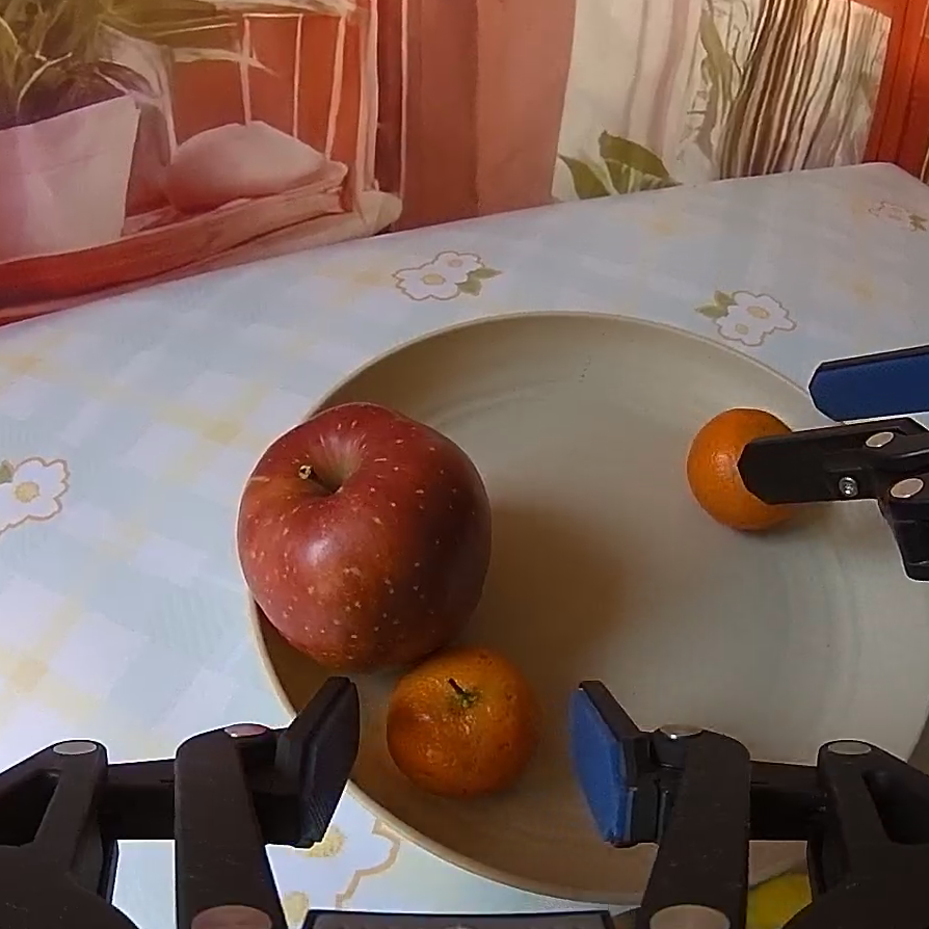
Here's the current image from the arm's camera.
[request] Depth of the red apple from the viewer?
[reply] 163 mm
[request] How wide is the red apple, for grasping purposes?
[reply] 58 mm
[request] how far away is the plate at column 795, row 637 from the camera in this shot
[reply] 212 mm
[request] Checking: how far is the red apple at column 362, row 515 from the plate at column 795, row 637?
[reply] 133 mm
